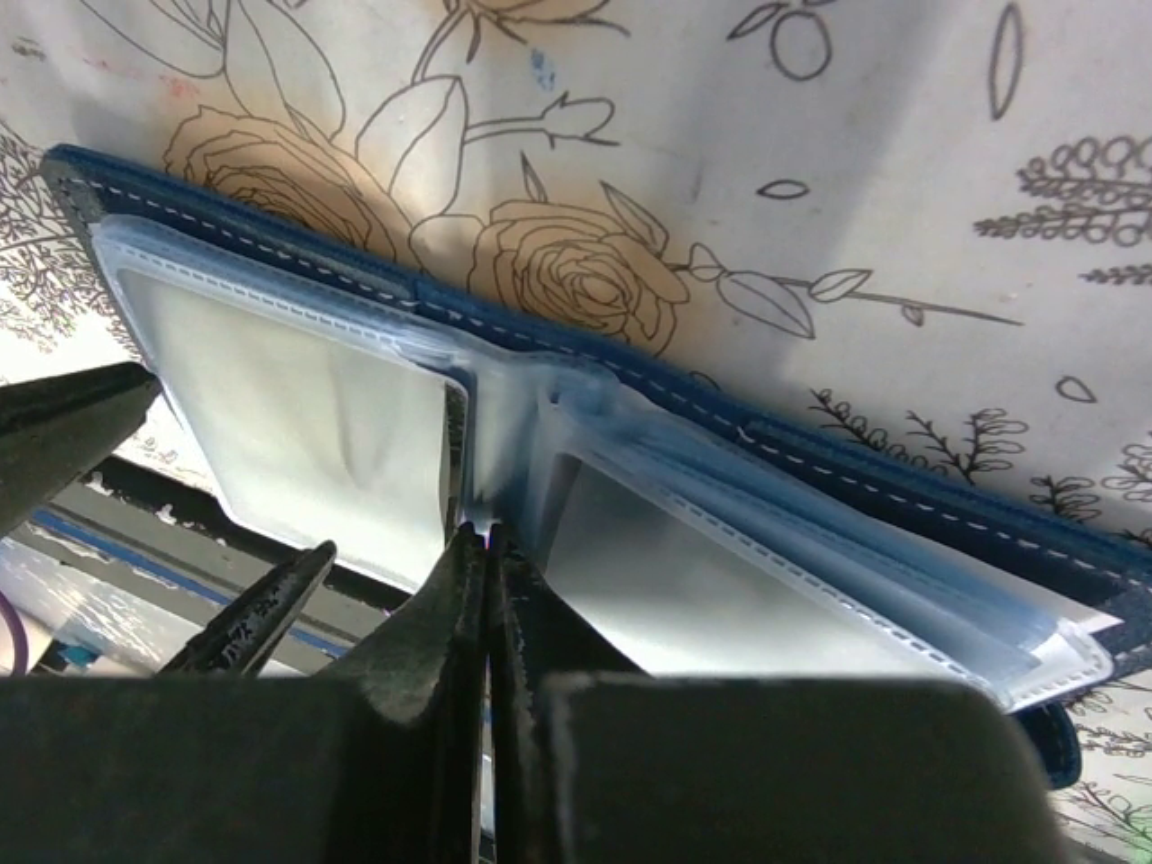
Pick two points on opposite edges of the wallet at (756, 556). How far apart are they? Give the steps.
Actual size ≈ 15.3 cm
Edge pixels: (126, 323), (1098, 683)
Size in pixels = sqrt((1098 - 126)^2 + (683 - 323)^2) = 1037 px
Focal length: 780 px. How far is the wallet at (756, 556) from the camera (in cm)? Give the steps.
Depth = focal length * actual size / size in pixels = 780 * 15.3 / 1037 = 11.5 cm
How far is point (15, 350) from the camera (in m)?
0.183
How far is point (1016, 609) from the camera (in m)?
0.094
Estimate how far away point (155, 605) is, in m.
0.352
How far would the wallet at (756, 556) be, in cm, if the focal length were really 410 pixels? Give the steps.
Depth = focal length * actual size / size in pixels = 410 * 15.3 / 1037 = 6.0 cm
